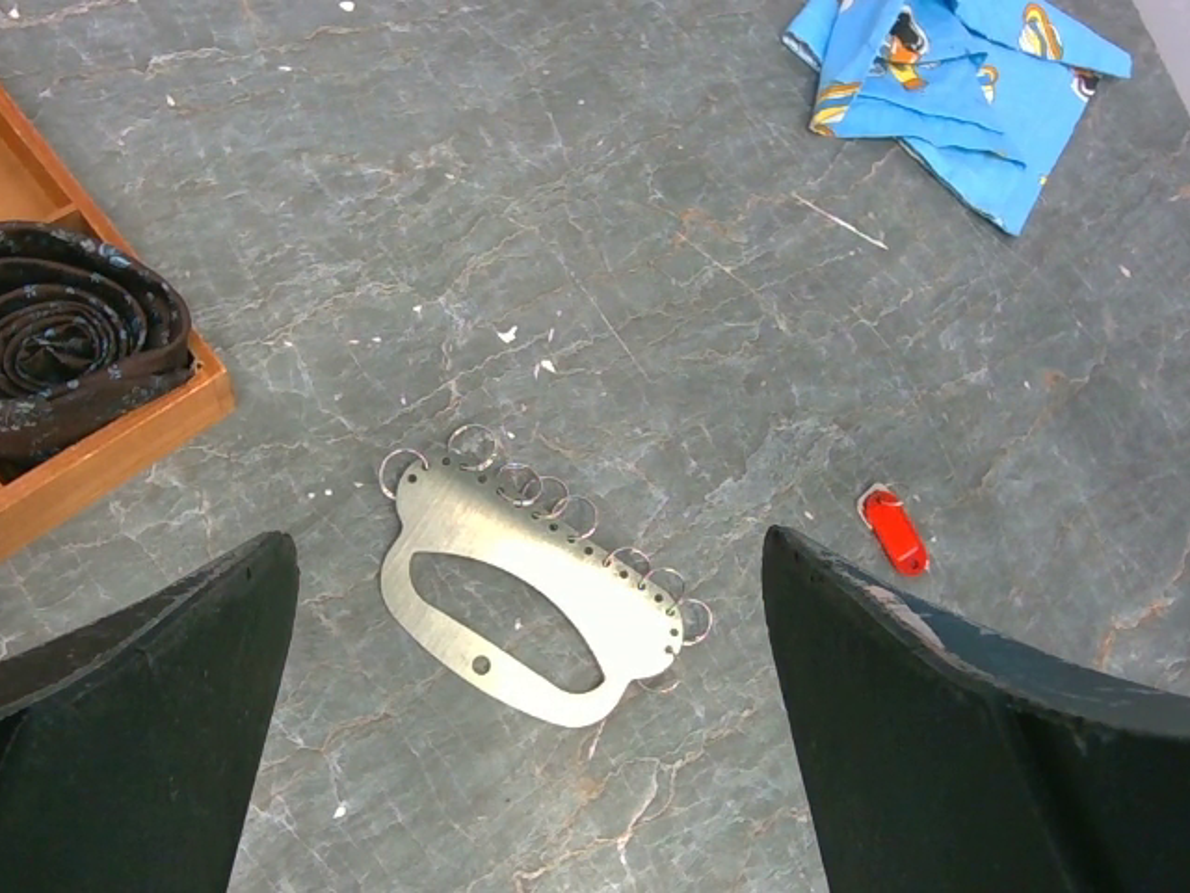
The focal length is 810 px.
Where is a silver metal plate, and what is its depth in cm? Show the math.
Location: (462, 519)
Endpoints: (402, 526), (633, 679)
Apparent size = sqrt((633 - 402)**2 + (679 - 526)**2) = 277 px
True size ~ 12.7 cm
Depth = focal length * true size / apparent size = 810 * 12.7 / 277 = 37.1 cm
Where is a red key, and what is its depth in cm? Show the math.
Location: (882, 512)
Endpoints: (869, 490), (921, 572)
Apparent size = sqrt((921 - 869)**2 + (572 - 490)**2) = 97 px
True size ~ 5.1 cm
Depth = focal length * true size / apparent size = 810 * 5.1 / 97 = 42.6 cm
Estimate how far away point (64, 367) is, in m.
0.309
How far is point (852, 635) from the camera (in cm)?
10.6
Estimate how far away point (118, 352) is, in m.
0.307
